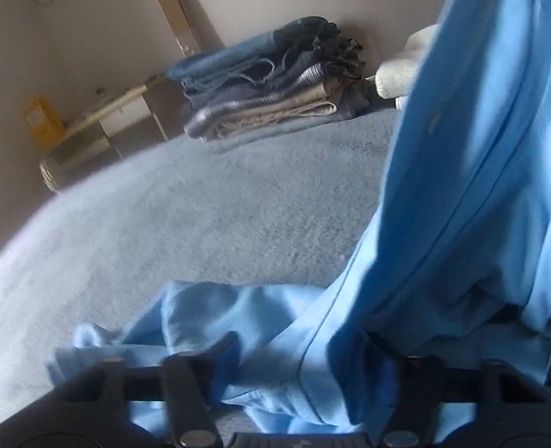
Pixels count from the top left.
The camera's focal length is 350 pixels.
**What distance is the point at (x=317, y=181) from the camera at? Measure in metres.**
0.327 m.

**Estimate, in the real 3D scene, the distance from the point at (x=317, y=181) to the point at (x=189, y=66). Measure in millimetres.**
281 mm.

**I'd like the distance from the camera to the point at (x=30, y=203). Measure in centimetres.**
144.2 cm.

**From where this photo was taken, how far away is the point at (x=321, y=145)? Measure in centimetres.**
39.3 cm.

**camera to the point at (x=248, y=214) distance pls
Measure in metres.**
0.326 m.

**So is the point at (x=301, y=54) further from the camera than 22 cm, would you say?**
Yep.

